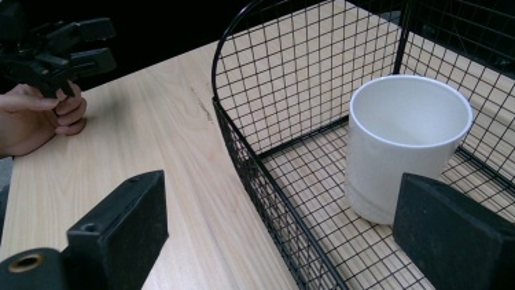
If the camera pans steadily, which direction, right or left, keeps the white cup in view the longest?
right

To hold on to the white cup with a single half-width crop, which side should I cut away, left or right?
left

